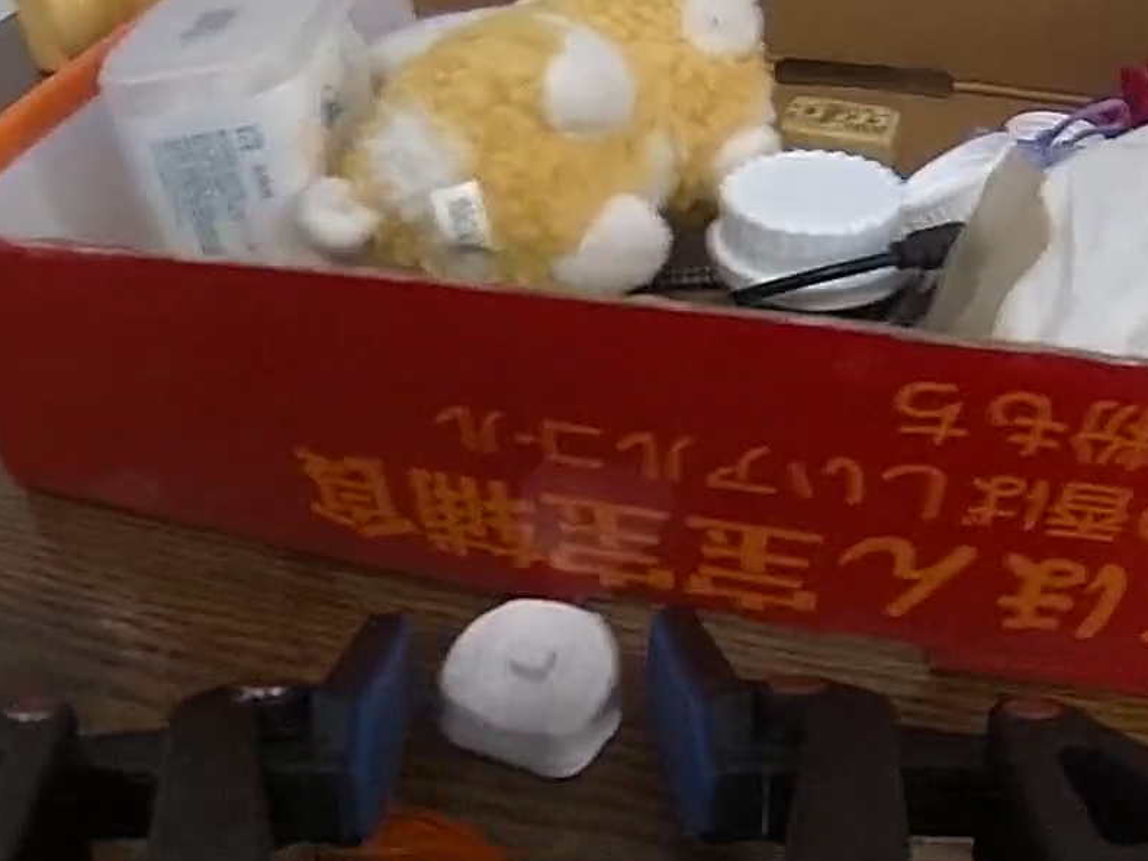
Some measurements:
<question>Tell me the width of the small white cap at (530, 678) in the real world.
a) 0.011 m
b) 0.047 m
c) 0.029 m
d) 0.018 m</question>
<answer>c) 0.029 m</answer>
<question>How far is the small white cap at (530, 678) from me, looking through this camera?
a) 0.162 m
b) 0.281 m</question>
<answer>a) 0.162 m</answer>
<question>Tell me the distance from the camera to the orange scrap at (415, 855).
a) 0.597 m
b) 0.141 m
c) 0.290 m
d) 1.231 m</question>
<answer>b) 0.141 m</answer>
